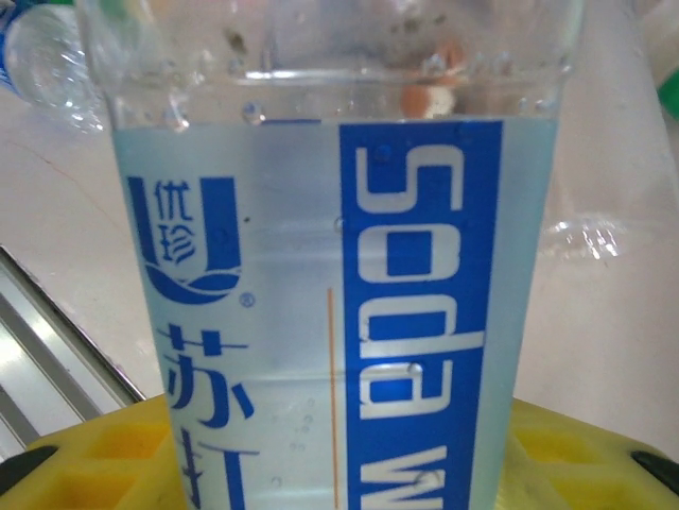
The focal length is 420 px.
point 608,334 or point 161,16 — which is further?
point 608,334

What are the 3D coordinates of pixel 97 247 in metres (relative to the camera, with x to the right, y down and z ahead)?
(-0.137, -0.005, 0.236)

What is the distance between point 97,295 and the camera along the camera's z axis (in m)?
0.23

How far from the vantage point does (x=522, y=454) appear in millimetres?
62

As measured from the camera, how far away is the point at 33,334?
0.743 feet

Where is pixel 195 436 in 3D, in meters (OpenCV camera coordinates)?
(-0.017, 0.022, 0.051)

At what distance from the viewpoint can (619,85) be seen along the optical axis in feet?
0.73

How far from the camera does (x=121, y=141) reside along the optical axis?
0.150ft

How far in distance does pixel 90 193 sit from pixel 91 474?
0.751ft

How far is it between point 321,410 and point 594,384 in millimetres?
189

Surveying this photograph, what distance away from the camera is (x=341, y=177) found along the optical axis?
1.73 inches

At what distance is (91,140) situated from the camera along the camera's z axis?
0.26 m

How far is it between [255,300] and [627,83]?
25.8cm

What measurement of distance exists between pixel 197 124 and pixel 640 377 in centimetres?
22.1

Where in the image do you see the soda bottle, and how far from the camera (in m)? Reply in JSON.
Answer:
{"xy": [340, 266], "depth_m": 0.046}

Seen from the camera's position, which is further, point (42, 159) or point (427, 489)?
point (42, 159)

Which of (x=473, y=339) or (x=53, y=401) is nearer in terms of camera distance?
(x=473, y=339)

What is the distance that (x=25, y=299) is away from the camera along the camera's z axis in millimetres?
233
